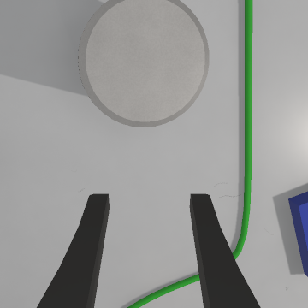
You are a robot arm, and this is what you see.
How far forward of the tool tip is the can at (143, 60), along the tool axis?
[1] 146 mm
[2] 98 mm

2

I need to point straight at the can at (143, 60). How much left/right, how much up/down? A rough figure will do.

4 mm left, then 18 mm up.

